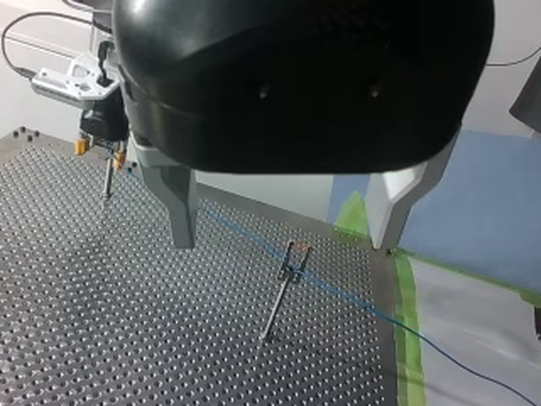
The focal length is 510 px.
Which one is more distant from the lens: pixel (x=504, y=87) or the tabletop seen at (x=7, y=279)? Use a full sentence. Of pixel (x=504, y=87) and the tabletop seen at (x=7, y=279), the more distant from the viewpoint is pixel (x=504, y=87).
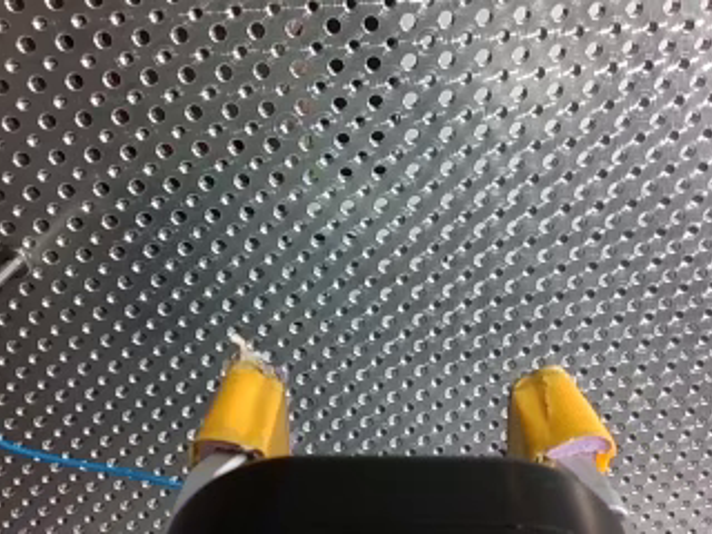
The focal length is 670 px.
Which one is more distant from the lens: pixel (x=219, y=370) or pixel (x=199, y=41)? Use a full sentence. Of pixel (x=219, y=370) and pixel (x=199, y=41), the more distant from the viewpoint is pixel (x=219, y=370).
